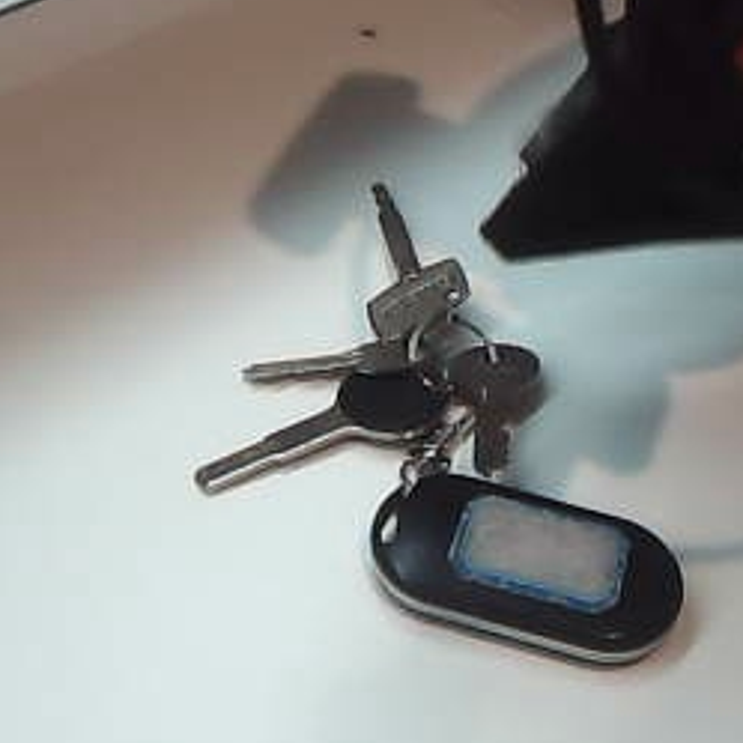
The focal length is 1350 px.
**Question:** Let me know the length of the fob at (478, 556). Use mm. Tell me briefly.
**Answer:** Measured end to end, the fob at (478, 556) is approximately 68 millimeters.

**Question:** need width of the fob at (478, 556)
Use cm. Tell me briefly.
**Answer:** Width-wise, the fob at (478, 556) comes in at 3.3 centimeters.

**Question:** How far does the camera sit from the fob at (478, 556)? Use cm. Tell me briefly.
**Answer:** In this image, the depth of the fob at (478, 556) is roughly 29.3 centimeters.

